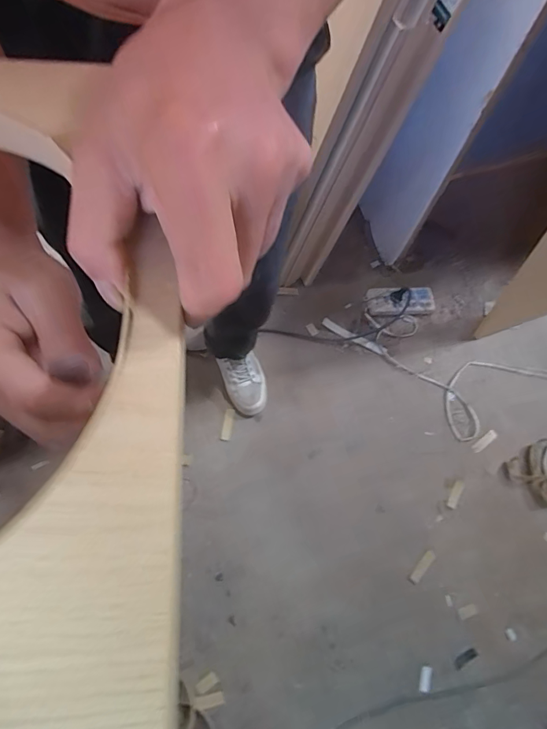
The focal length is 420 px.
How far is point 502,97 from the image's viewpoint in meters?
0.798

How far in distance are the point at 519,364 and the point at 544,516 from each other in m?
0.403

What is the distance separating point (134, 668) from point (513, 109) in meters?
1.025

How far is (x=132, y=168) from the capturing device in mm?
151

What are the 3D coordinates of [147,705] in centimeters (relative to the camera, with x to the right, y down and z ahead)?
(-3.6, 9.7, 11.9)

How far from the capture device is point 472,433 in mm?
1114

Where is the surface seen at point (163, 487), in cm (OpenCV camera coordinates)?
(-3.7, 4.1, 14.0)

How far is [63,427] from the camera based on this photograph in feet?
0.694

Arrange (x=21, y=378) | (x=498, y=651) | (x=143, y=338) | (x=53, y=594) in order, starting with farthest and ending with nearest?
(x=498, y=651) → (x=21, y=378) → (x=143, y=338) → (x=53, y=594)

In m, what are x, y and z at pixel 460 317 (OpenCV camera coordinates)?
(0.550, -0.139, 1.230)

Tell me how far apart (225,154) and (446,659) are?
1.127 meters

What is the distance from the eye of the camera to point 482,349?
1194 mm

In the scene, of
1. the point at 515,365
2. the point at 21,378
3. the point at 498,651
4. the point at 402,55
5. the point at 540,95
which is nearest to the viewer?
the point at 21,378

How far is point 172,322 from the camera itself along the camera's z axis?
0.527 feet

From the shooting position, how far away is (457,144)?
893 millimetres

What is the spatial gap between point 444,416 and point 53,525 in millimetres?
1135

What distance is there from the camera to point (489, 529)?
1022 millimetres

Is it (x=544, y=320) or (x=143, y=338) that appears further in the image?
(x=544, y=320)

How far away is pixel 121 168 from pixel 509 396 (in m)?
1.221

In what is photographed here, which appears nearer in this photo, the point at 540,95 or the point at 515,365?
the point at 540,95

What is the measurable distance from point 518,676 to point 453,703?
15.8cm

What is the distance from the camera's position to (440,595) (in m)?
0.963

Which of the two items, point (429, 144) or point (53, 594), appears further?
point (429, 144)
